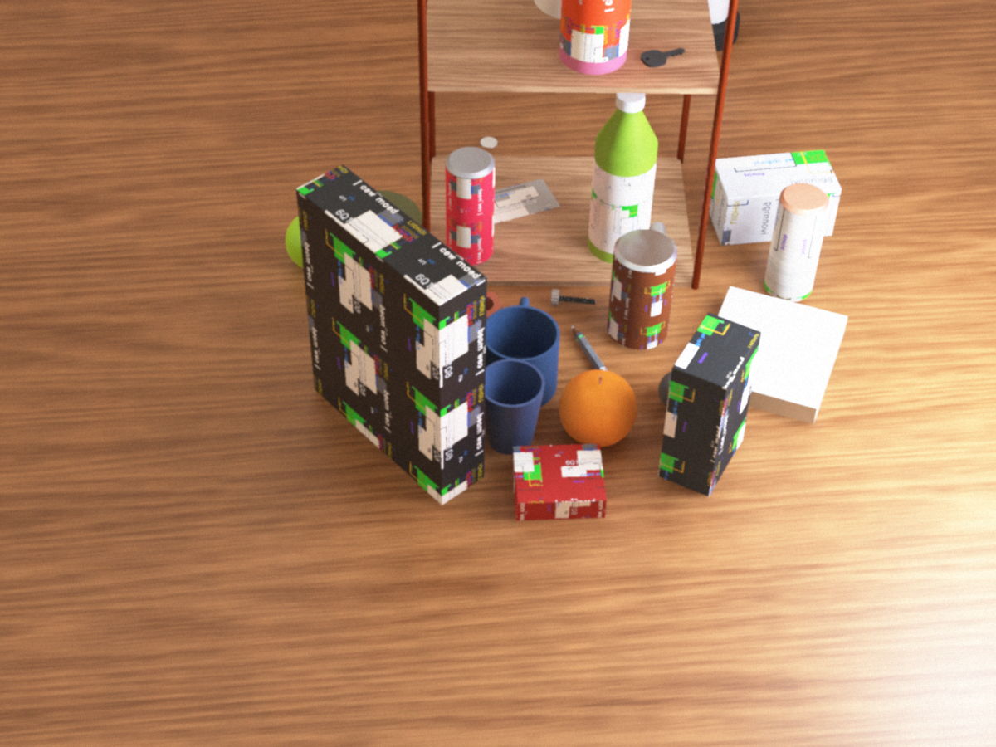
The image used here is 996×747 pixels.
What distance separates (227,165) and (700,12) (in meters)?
0.601

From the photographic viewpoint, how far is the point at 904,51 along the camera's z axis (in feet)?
7.242

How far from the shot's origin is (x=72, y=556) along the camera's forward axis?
1619 millimetres

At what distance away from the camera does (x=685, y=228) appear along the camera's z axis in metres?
1.949

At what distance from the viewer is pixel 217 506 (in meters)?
1.664

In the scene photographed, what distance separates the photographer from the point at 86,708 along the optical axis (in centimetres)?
150.3

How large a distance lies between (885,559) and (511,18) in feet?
2.203

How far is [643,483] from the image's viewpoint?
1.692 metres

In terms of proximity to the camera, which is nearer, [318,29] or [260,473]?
[260,473]

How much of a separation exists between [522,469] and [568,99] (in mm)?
638

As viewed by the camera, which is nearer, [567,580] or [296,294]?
[567,580]

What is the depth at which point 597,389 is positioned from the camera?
1.681m

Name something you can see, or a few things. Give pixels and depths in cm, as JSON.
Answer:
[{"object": "box", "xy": [395, 331], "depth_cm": 156.1}]

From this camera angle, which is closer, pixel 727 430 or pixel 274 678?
pixel 274 678

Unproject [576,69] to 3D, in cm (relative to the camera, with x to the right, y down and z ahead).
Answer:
(7.9, -30.6, 170.9)

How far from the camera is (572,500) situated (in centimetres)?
164.0

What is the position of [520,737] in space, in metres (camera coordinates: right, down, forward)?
(0.020, 0.319, 1.489)

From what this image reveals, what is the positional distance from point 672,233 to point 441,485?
474 mm
